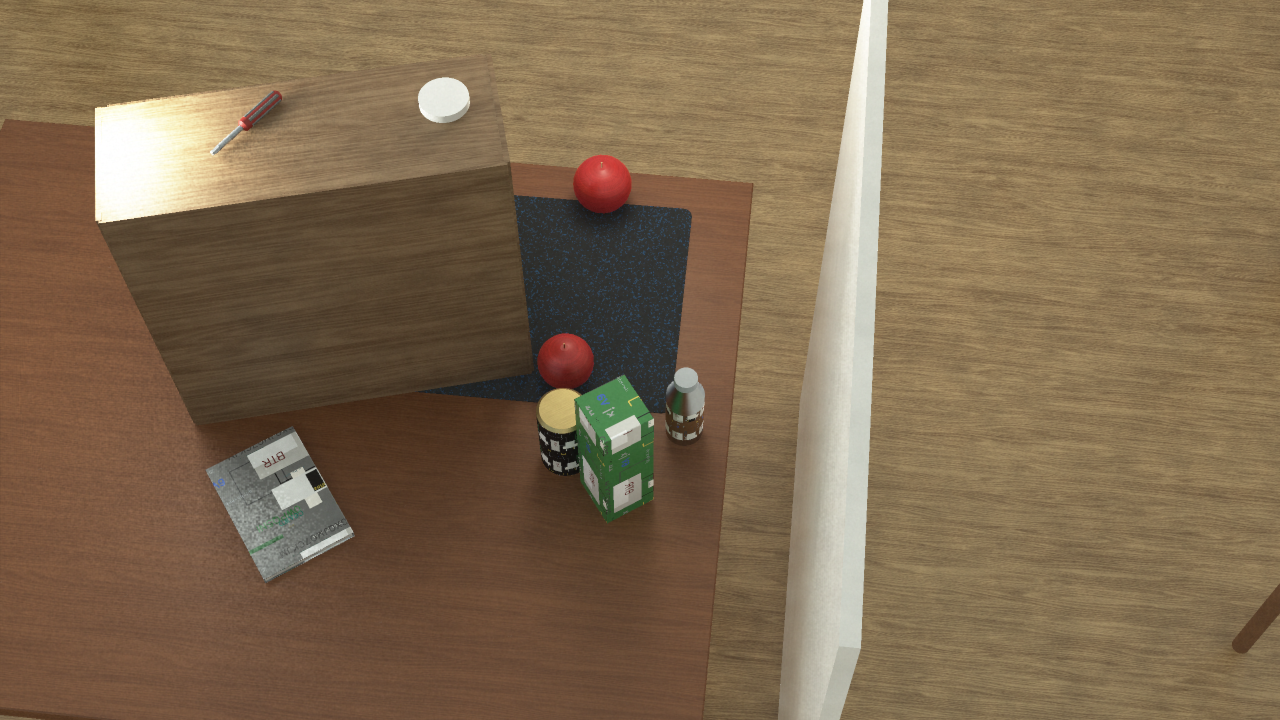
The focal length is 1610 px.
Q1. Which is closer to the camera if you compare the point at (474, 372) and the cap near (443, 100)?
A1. That's the cap near (443, 100).

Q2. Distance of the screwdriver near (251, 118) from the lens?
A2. I'd say 1.82 metres.

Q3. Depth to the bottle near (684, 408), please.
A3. 2.05 metres or so.

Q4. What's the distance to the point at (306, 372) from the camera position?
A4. About 2.09 metres from the camera.

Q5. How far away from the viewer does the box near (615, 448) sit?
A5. 1.91 metres, roughly.

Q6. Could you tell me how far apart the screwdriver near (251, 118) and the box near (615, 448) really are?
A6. Somewhere around 0.57 metres.

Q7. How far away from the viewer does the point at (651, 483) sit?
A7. About 2.05 metres.

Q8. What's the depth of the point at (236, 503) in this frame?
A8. Depth: 2.07 metres.

